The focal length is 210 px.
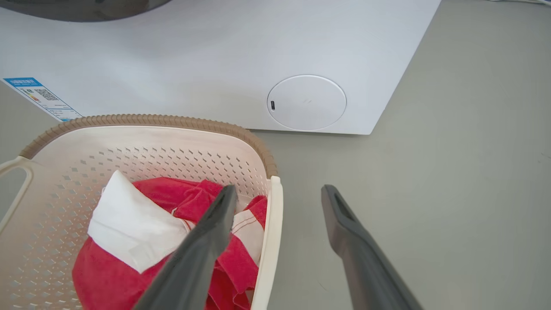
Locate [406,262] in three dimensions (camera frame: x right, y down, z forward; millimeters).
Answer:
(186, 130, 301)

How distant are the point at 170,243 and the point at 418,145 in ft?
1.325

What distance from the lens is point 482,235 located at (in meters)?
0.306

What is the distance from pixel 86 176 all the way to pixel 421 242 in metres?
0.470

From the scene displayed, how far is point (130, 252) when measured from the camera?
209mm

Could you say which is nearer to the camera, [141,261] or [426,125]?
[141,261]

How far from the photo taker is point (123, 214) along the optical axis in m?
0.224

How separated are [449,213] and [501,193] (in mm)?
93

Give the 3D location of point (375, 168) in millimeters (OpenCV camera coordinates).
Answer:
(169, -6, 362)

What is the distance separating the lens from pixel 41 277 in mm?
216

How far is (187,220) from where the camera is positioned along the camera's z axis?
9.69 inches

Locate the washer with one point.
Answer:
[171,64]

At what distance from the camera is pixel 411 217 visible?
12.91 inches

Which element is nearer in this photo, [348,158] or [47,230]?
[47,230]

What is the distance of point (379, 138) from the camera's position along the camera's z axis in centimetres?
37.9

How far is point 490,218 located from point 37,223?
0.598 m

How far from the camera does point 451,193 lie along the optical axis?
1.103 feet
